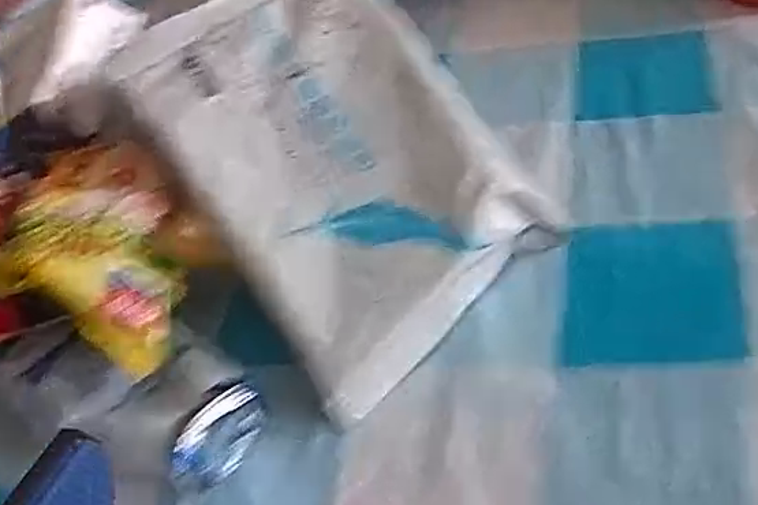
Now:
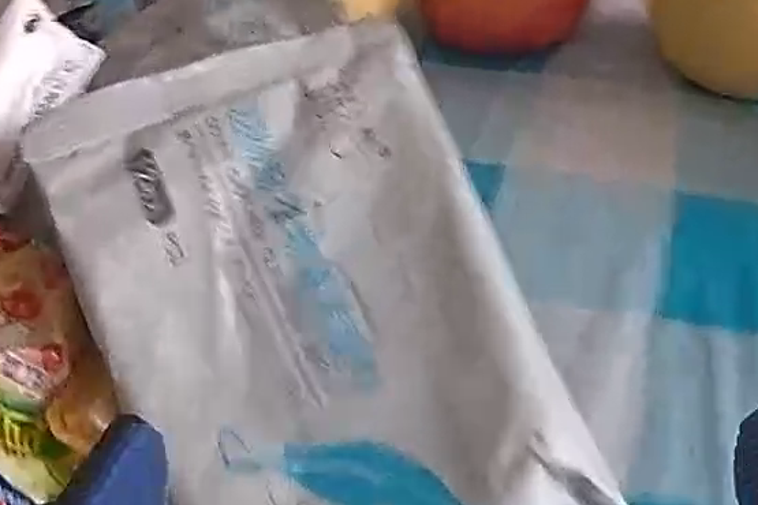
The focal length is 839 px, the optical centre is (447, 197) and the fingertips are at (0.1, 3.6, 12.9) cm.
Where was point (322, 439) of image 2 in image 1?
[346, 206]
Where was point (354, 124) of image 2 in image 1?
[330, 13]
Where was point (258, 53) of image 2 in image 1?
out of view
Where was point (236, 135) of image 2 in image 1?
[253, 33]
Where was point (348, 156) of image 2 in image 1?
[331, 32]
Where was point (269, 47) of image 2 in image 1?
out of view
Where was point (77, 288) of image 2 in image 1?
[163, 151]
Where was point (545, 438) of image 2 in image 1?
[494, 177]
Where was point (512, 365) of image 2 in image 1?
[462, 135]
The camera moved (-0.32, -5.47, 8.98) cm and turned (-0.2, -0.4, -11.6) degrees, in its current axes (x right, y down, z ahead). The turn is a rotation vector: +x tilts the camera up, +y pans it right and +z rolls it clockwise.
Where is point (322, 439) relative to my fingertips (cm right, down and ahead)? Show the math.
Same point in image 1: (346, 206)
Lens distortion: small
Corrected for the turn = (346, 206) rotated by (0.2, 0.4, 11.6) degrees = (352, 183)
Disparity in y = 183 - 439 = -256 px
Pixels from centre = 183 - 197 = -14 px
Depth = (focal length · move down - pixels from centre · move ahead) / disparity = (839 · (-5.47) - (-14) · 8.98) / (-256) = (-4589.33 - (-125.72)) / (-256) = -4463.61 / (-256) = 17.4 cm
Right of the camera ≈ -2.7 cm
Down from the camera ≈ 5.2 cm
From the fingertips = (right, down, depth) - fingertips = (-2.7, 5.2, 17.4) - (0.1, 3.6, 12.9) = (-2.8, 1.6, 4.5) cm
Between the fingers? no
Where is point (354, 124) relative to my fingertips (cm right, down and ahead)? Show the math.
Same point in image 1: (330, 13)
Lens distortion: small
Corrected for the turn = (330, 13) rotated by (0.2, 0.4, 11.6) degrees = (375, -9)
Disparity in y = -9 - 124 = -133 px
Pixels from centre = -9 - 197 = -206 px
Depth = (focal length · move down - pixels from centre · move ahead) / disparity = (839 · (-5.47) - (-206) · 8.98) / (-133) = (-4589.33 - (-1849.88)) / (-133) = -2739.45 / (-133) = 20.6 cm
Right of the camera = (x - centre x) · depth / focal length = (354 - 447) · 20.6 / 839 = -2.3 cm
Down from the camera = (y - centre y) · depth / focal length = (124 - 197) · 20.6 / 839 = -1.8 cm
From the fingertips = (right, down, depth) - fingertips = (-2.3, -1.8, 20.6) - (0.1, 3.6, 12.9) = (-2.4, -5.4, 7.7) cm
Between the fingers? no
